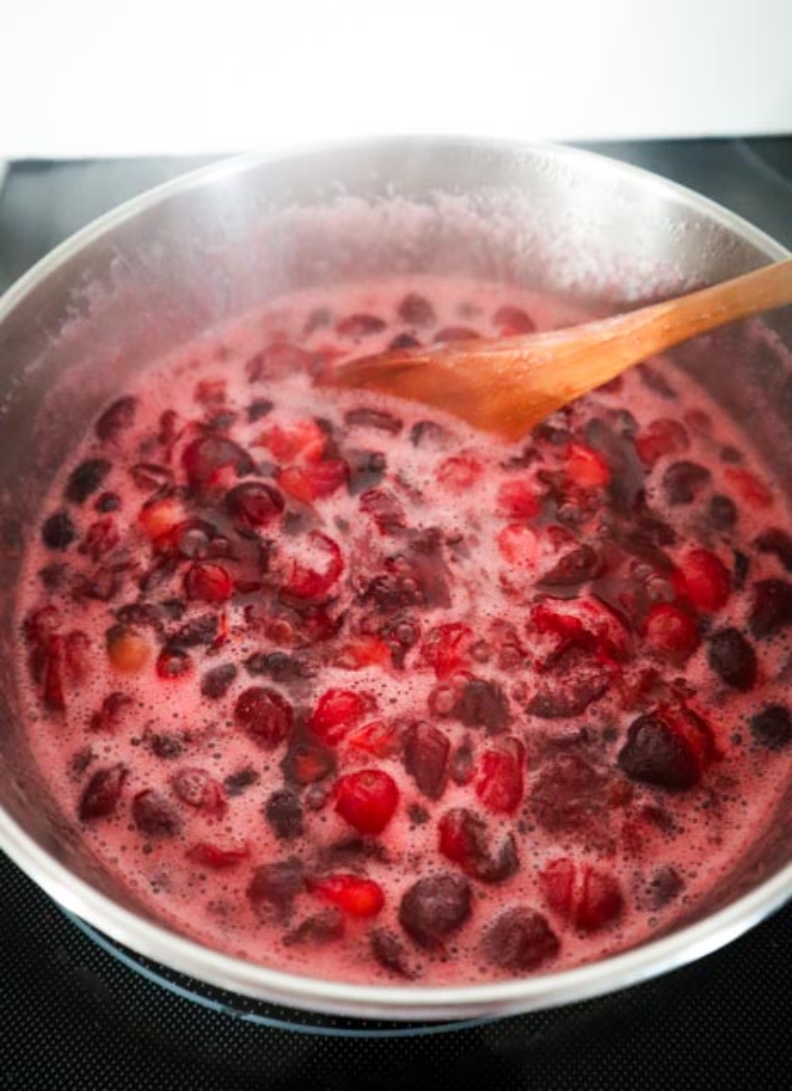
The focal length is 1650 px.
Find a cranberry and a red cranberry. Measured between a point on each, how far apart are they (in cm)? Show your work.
Cranberry: at (666, 749), depth ~ 39.1 cm
Red cranberry: at (501, 776), depth ~ 39.0 cm
Offset across the image ~ 4.0 cm
Depth offset = 39.1 - 39.0 = 0.1 cm
Distance = sqrt(offset across the image**2 + depth offset**2) = sqrt(4.0**2 + 0.1**2) = 4.0 cm
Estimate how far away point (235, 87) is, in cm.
48.4
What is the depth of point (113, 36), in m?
0.466
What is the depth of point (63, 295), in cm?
43.1
